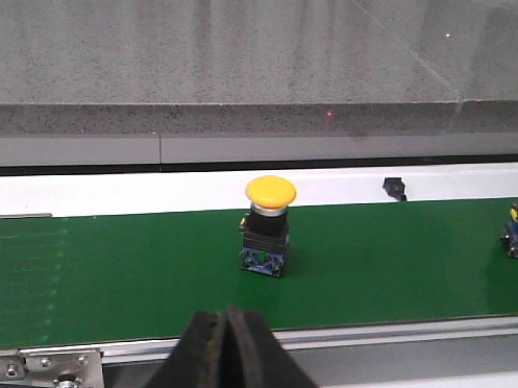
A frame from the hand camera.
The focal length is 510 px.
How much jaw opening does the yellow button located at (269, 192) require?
37 millimeters.
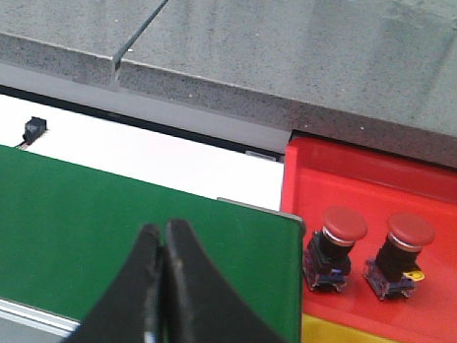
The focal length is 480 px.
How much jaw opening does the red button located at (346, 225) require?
35 millimeters.
